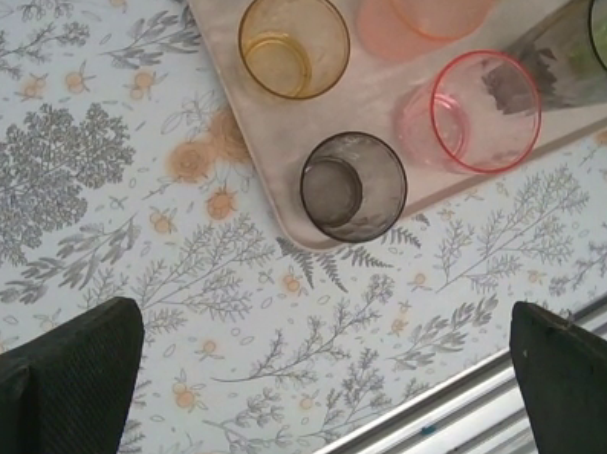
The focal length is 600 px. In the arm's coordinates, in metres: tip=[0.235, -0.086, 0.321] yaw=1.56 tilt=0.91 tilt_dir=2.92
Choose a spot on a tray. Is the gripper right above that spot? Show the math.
Tray: at (268, 159)
Spot straight below the gripper: (225, 266)
Offset right in the image ≈ 0.032 m
Offset up in the image ≈ 0.081 m
Image right, in the arm's axes = (cos(yaw), sin(yaw)) = (cos(1.56), sin(1.56)) = (0.011, 1.000)
Image up, in the arm's axes = (-sin(yaw), cos(yaw)) = (-1.000, 0.011)
Move = offset right × image right + offset up × image up = 0.032 × (0.011, 1.000) + 0.081 × (-1.000, 0.011) = (-0.081, 0.033) m
Target = tip + move = (0.235, -0.086) + (-0.081, 0.033) = (0.154, -0.053) m
Length of the move = √((-0.081)² + 0.033²) = 0.087 m
Lined up (within 0.02 m)? 0.087 ≥ 0.02, so no
